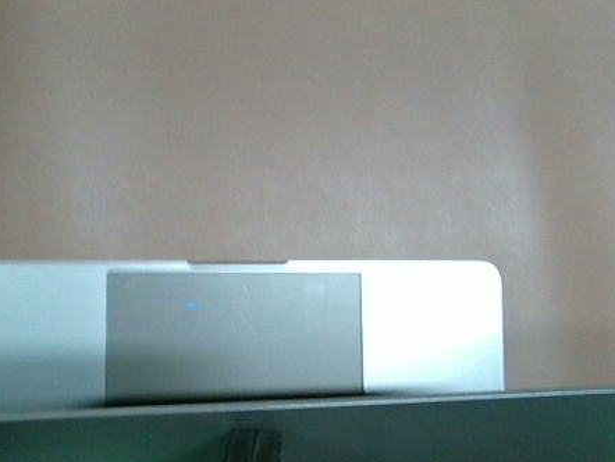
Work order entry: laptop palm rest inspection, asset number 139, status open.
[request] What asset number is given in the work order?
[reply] Asset number 139
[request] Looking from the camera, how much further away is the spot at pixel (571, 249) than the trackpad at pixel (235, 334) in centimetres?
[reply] 5.3
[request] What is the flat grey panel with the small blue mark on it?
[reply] It looks like the trackpad of a laptop.
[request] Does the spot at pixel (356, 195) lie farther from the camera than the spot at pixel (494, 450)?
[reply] yes
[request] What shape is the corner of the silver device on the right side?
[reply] The corner is rounded.
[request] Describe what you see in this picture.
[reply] The front edge of a silver laptop with a grey trackpad rests on a plain brownish surface, with a dark edge running across the bottom of the view.
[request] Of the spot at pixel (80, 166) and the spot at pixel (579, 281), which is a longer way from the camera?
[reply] spot at pixel (579, 281)
